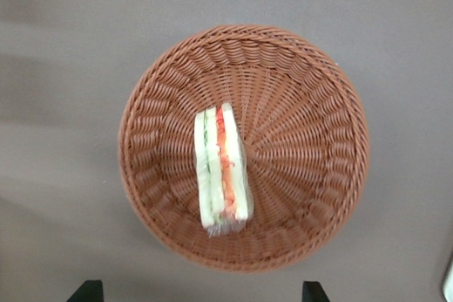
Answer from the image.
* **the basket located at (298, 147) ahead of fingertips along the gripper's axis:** 10.8 inches.
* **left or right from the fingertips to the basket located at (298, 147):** Right.
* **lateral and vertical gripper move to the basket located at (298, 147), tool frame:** 3.9 inches right, 1.8 inches up.
